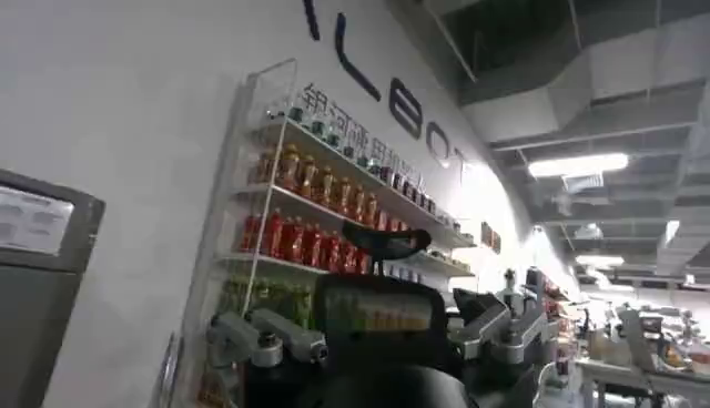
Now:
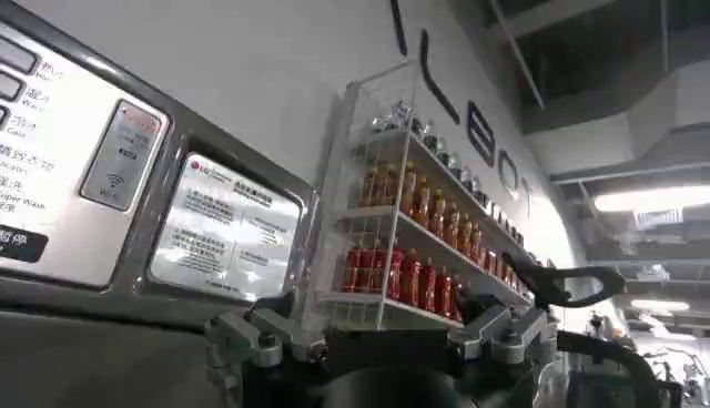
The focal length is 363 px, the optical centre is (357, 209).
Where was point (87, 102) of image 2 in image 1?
out of view
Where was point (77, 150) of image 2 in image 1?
out of view
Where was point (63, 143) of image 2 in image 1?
out of view
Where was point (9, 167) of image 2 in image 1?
out of view
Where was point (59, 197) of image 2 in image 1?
out of view
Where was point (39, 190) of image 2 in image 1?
out of view
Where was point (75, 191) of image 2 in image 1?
out of view
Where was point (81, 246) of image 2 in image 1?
out of view
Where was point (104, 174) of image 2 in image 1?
out of view
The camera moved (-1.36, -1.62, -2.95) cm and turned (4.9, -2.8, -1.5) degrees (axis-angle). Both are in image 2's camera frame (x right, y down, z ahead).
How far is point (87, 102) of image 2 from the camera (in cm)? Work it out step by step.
Same point in image 1: out of view, so can't triangulate
Depth ≈ 19.9 cm
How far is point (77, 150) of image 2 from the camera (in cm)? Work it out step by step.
Same point in image 1: out of view, so can't triangulate
Depth ≈ 19.2 cm
